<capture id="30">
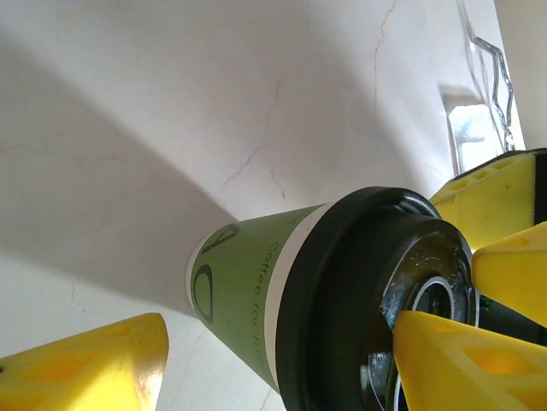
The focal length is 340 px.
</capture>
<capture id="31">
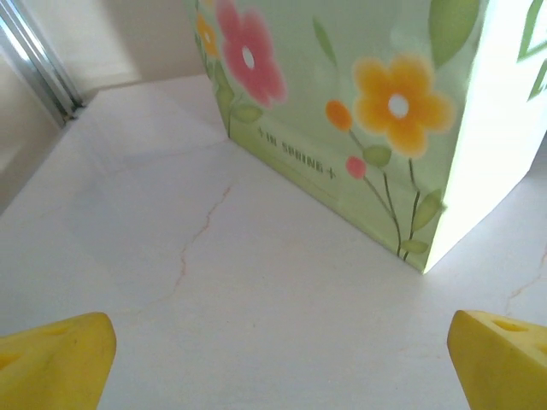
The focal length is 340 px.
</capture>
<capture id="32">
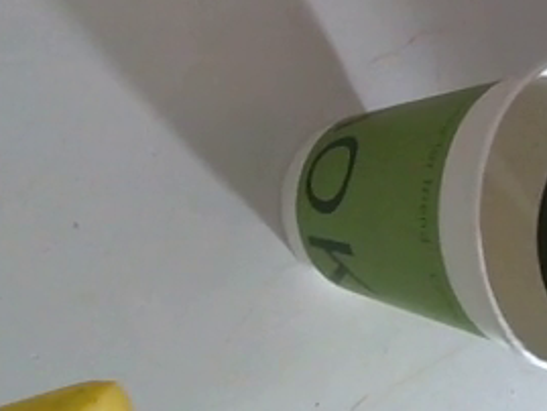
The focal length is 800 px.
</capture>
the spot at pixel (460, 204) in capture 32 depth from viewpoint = 203 millimetres
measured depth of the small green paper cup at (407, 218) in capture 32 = 223 millimetres
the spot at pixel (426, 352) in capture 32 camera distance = 337 millimetres
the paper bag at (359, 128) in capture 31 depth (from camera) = 160 millimetres
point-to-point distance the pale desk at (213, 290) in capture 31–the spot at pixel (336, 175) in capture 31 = 100 millimetres
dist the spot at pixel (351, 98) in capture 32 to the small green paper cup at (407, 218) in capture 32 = 100 millimetres
